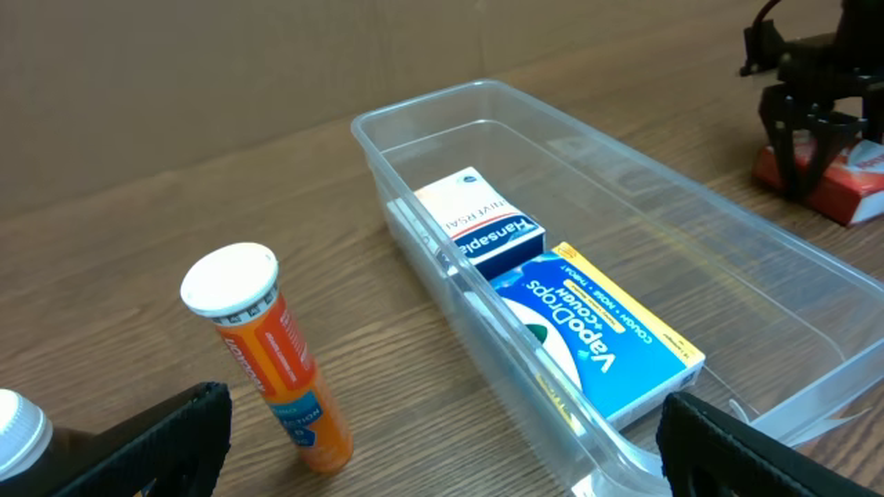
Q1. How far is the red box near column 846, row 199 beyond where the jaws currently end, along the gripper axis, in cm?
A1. 24.0

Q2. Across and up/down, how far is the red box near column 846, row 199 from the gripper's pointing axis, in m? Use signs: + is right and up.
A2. 0.296, -0.038

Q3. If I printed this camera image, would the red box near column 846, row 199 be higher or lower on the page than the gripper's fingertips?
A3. higher

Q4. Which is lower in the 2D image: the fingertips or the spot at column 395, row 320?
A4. the fingertips

